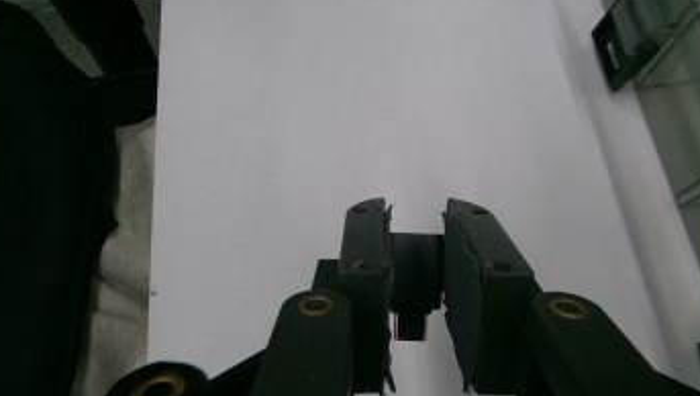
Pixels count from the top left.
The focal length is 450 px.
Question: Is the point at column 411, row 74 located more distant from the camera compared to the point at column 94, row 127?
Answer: No

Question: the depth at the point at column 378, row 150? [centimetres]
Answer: 17.0 centimetres

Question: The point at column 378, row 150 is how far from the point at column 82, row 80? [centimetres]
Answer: 19.7 centimetres

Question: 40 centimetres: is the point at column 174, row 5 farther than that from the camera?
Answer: No

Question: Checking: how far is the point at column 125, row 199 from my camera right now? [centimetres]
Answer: 26.4 centimetres

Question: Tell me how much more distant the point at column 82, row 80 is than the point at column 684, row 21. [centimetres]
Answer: 13.4 centimetres

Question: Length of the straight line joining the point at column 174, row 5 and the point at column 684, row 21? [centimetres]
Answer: 20.0 centimetres

